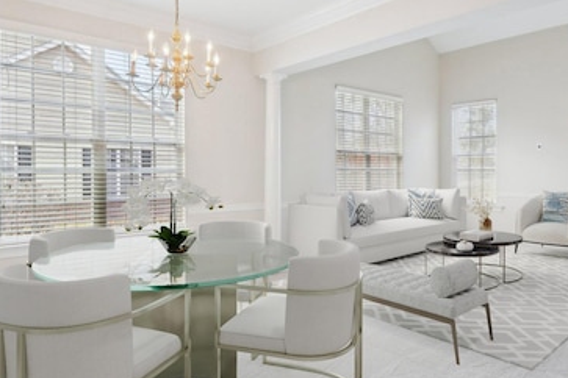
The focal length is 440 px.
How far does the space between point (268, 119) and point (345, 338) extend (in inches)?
144

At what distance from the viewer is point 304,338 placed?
2070mm

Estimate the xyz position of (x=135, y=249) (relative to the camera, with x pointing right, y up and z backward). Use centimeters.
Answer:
(-94, -38, -290)

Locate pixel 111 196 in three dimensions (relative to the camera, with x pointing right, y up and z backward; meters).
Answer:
(-1.67, -0.07, -4.45)

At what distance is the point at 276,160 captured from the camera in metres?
5.42

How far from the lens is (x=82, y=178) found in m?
4.30

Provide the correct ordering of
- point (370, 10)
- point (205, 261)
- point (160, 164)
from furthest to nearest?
point (160, 164) → point (370, 10) → point (205, 261)

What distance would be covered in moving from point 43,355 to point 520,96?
7563 millimetres

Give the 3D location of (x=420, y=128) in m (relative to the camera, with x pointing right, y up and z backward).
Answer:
(2.47, 1.09, -7.89)

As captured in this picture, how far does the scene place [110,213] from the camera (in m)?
4.44

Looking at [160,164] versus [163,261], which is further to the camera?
[160,164]

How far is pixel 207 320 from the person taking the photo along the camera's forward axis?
8.77ft

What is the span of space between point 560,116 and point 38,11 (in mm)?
6988

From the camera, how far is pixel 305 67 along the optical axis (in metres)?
5.01

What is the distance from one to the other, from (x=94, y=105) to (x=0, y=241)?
144cm

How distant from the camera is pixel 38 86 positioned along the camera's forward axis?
4061 mm

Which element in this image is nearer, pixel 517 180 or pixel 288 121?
pixel 288 121

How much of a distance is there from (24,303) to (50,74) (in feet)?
10.2

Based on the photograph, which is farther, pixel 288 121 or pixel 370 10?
pixel 288 121

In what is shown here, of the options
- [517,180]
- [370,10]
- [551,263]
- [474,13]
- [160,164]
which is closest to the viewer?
[474,13]

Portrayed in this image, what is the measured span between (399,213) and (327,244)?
4.45 m

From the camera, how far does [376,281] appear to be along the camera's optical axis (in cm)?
326

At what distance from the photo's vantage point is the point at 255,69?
5.41m
